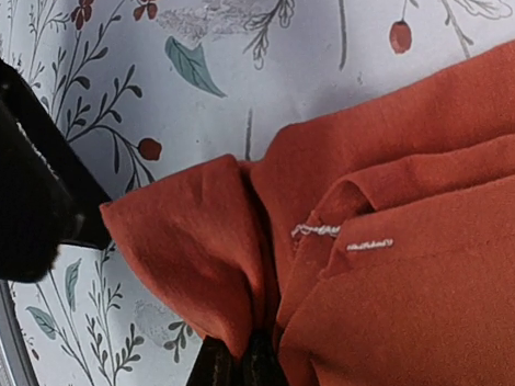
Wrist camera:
is the red cloth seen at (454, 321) more right than the gripper fingers
Return a boolean.
true

Looking through the gripper camera, what's the vertical distance between the gripper's aim line and the red cloth? (in cm) Reply in plain English.
3.1 cm up relative to the gripper axis.

